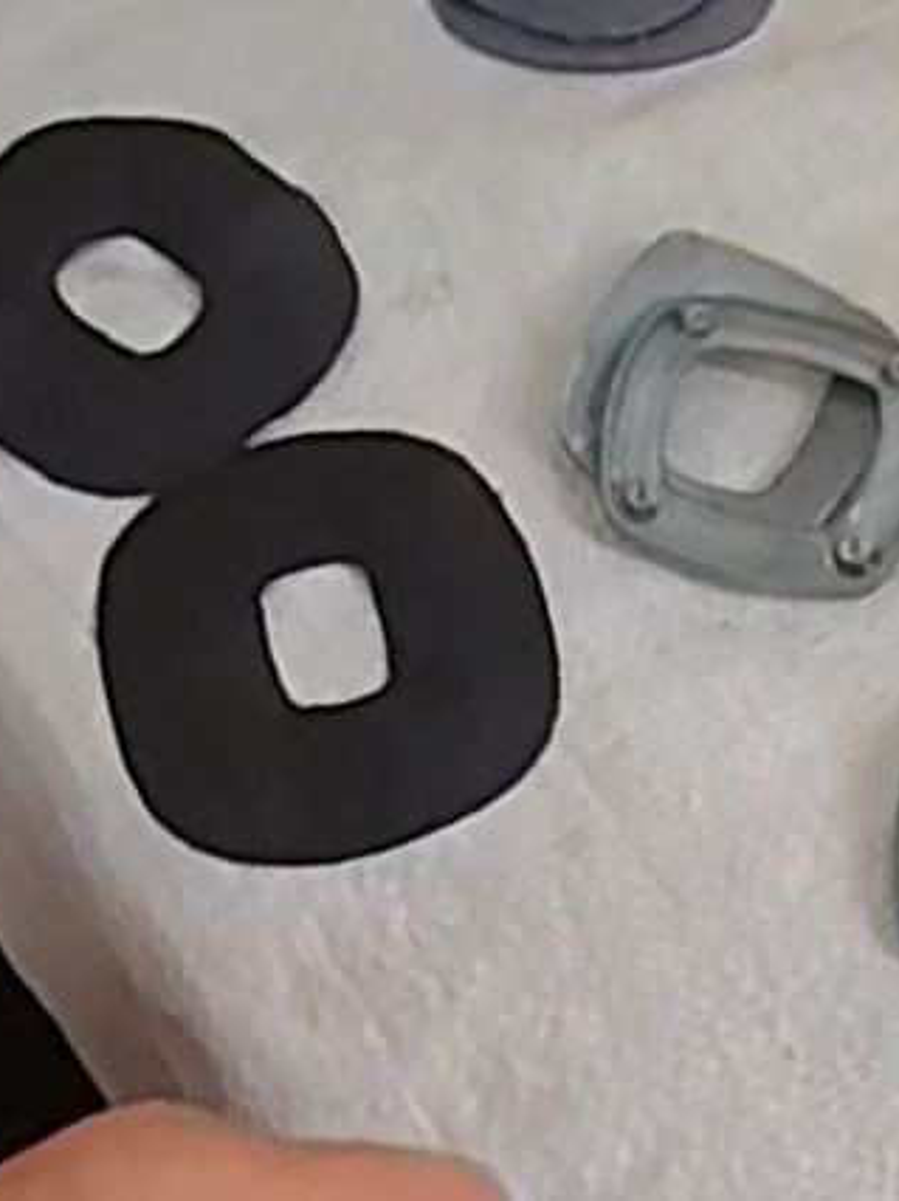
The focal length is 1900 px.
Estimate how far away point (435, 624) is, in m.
0.340
